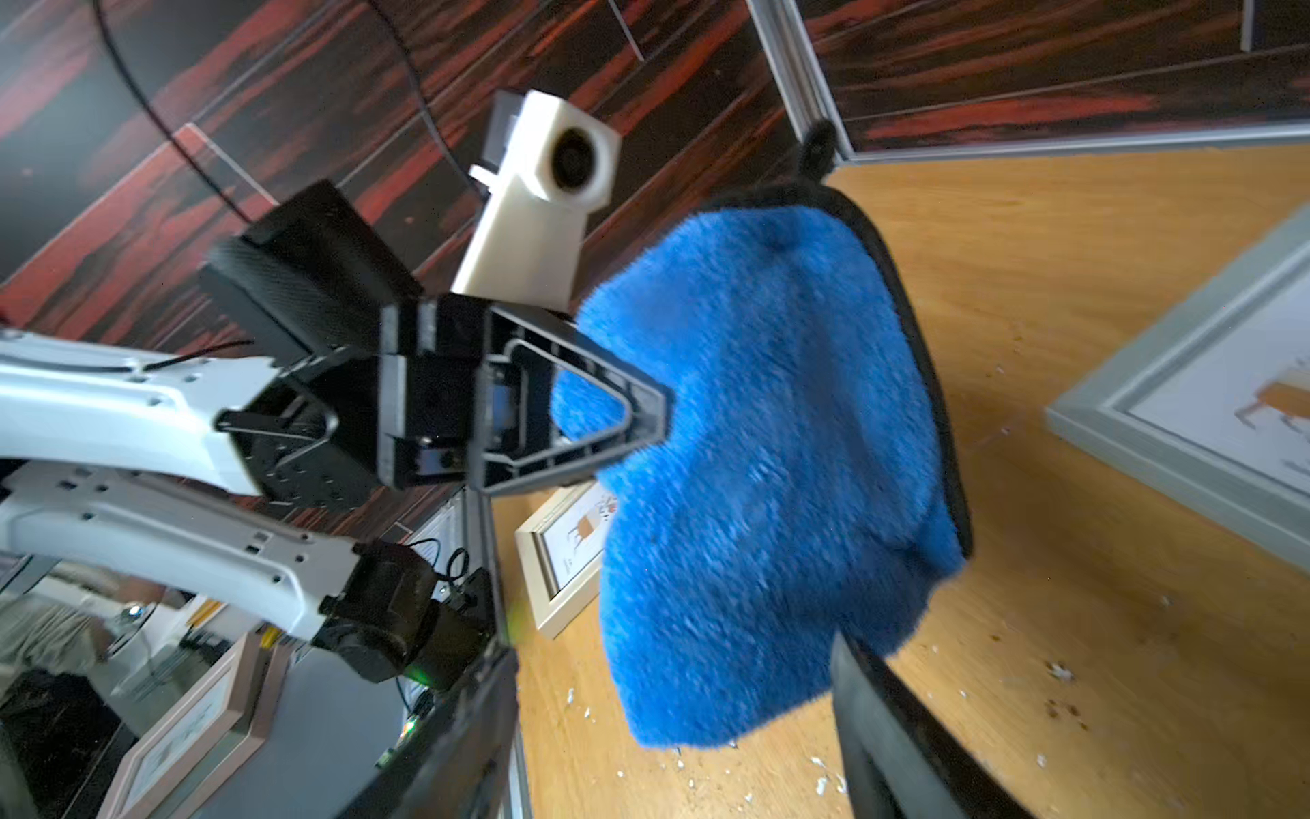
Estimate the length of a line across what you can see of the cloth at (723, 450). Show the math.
Physical size ≈ 10.5 cm
Edges: (607, 489), (937, 379)
Size in pixels = √((937 - 607)² + (489 - 379)²) = 348 px
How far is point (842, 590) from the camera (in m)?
0.13
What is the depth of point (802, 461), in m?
0.13
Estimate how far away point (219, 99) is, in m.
0.49
